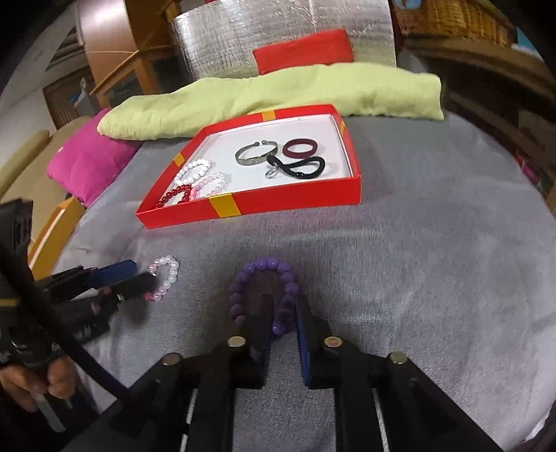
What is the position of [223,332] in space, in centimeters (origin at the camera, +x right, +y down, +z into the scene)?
(-4.2, 6.2, 13.9)

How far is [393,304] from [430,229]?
0.272 ft

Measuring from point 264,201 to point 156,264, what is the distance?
131 mm

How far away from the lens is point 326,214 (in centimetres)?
19.0

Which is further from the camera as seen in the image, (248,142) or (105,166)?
(105,166)

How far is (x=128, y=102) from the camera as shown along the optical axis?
402 millimetres

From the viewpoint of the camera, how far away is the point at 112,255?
9.11 inches

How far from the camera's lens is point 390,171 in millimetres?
219

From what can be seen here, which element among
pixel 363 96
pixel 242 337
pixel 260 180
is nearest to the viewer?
pixel 242 337

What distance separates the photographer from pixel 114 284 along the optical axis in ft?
0.419

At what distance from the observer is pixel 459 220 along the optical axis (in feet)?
0.507

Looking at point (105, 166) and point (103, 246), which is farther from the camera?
point (105, 166)

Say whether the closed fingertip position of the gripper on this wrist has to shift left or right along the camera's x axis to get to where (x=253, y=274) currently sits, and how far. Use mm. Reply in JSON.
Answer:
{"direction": "left", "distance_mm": 23}

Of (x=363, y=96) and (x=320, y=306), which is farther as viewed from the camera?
(x=363, y=96)

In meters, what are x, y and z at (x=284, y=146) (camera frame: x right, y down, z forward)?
(0.003, -0.136, 0.275)

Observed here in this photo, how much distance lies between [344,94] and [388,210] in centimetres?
29.8

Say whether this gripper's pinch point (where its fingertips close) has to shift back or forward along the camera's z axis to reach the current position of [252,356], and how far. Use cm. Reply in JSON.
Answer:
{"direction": "back", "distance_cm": 5.7}

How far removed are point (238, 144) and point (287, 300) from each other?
293mm

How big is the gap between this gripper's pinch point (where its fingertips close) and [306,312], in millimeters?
31

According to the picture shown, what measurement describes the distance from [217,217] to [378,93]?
1.238 ft

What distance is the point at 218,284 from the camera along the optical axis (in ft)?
0.544

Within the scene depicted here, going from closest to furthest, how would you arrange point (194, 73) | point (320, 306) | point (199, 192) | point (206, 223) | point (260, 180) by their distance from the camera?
point (320, 306)
point (206, 223)
point (260, 180)
point (199, 192)
point (194, 73)

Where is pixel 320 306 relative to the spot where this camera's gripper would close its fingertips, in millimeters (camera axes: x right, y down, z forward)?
(25, 5, 9)

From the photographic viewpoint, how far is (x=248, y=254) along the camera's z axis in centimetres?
18.0

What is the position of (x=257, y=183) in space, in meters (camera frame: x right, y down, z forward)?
(-0.028, -0.071, 0.240)

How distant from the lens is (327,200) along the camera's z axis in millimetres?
191

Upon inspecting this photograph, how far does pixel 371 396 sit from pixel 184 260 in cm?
19.0
